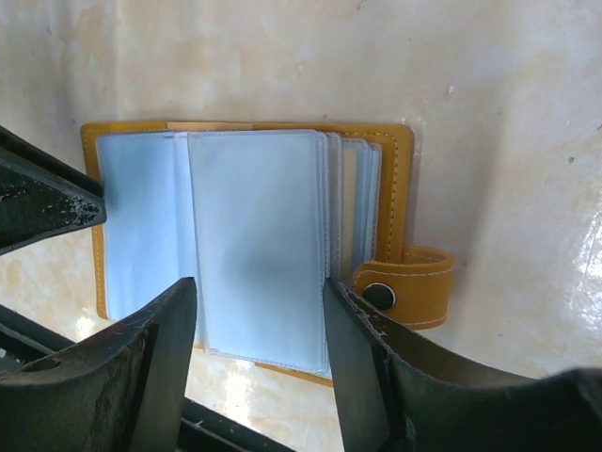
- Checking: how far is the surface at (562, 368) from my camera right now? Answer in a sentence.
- The depth of the surface at (562, 368) is 5.3 inches.
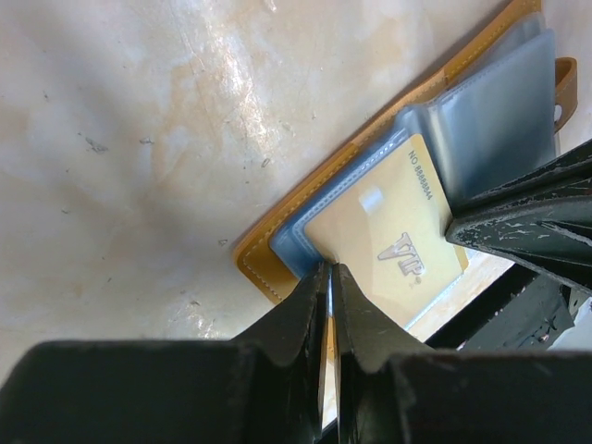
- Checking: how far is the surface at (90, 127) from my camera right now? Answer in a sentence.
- The depth of the surface at (90, 127) is 3.9 inches.
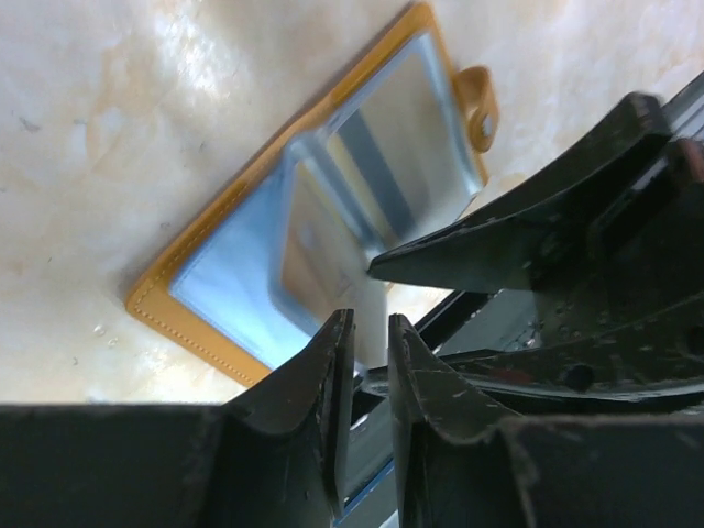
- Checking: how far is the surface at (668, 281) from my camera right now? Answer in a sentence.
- The depth of the surface at (668, 281) is 5.5 inches.
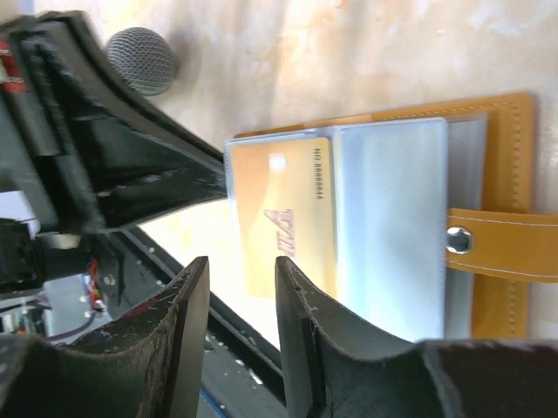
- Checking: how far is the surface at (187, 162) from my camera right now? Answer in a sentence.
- The depth of the surface at (187, 162) is 7.8 inches.
